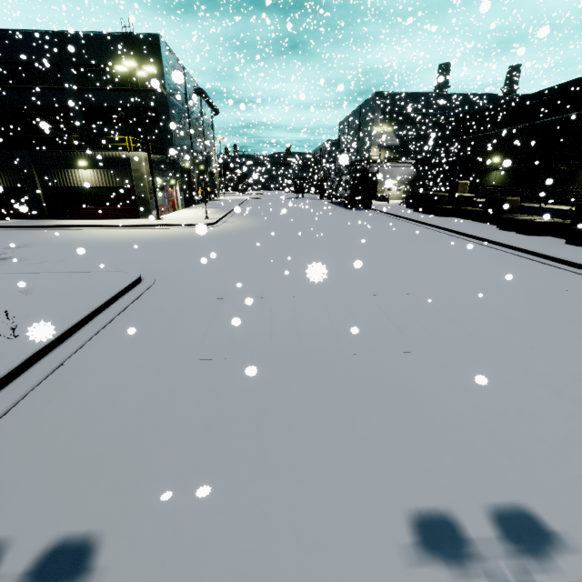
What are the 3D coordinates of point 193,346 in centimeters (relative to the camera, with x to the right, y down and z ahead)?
(-194, 109, 578)

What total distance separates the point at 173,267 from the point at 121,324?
471 cm

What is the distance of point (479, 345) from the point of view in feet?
19.1

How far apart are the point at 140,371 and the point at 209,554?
3.23 meters

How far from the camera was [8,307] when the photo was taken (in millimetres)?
6898

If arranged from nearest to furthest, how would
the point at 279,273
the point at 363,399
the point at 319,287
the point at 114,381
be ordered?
the point at 363,399 → the point at 114,381 → the point at 319,287 → the point at 279,273

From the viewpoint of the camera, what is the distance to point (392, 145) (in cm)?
4488

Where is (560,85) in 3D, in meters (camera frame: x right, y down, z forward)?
(23.14, -17.67, 24.97)

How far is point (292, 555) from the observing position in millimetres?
2543

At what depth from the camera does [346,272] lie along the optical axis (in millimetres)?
10477

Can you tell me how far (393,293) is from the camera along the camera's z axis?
335 inches

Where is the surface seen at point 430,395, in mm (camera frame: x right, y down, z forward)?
(2138, 1595, 4457)

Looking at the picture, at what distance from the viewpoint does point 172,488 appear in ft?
10.2

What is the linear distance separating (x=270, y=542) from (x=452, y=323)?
5856 millimetres

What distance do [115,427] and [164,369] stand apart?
129 centimetres

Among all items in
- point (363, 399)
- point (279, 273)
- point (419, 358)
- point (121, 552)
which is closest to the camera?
point (121, 552)

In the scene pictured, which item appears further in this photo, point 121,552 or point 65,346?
point 65,346

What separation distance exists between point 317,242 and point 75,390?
42.0 feet

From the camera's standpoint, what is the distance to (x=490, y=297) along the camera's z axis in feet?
26.9

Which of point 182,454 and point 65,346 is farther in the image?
point 65,346

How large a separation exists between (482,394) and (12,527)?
19.2 ft

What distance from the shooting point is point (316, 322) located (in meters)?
6.75

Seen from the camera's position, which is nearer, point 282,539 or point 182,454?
point 282,539
